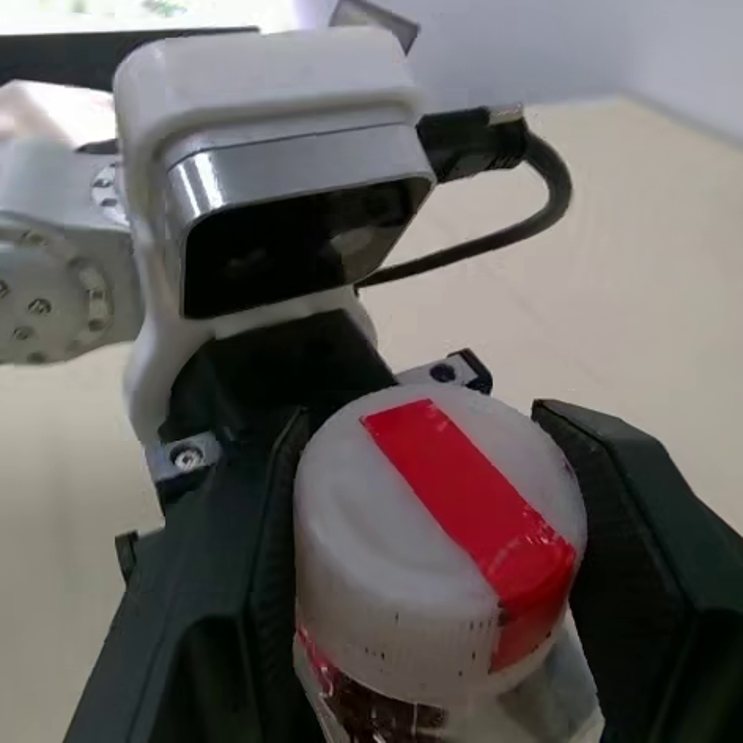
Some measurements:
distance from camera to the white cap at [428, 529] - 75 millimeters
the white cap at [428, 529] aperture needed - 35 millimeters
